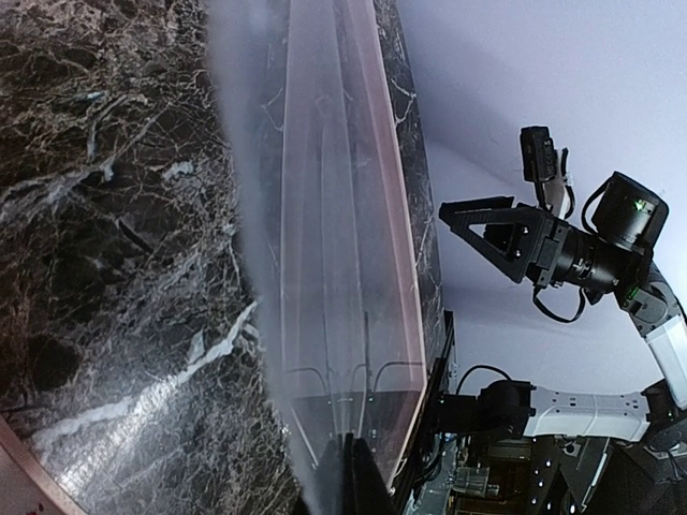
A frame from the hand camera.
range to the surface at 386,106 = 350 millimeters
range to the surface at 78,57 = 84 millimeters
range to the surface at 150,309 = 115 millimeters
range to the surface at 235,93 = 154 millimeters
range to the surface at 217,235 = 146 millimeters
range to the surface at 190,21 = 124 millimeters
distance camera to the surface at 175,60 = 120 millimeters
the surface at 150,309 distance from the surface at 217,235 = 43 millimeters
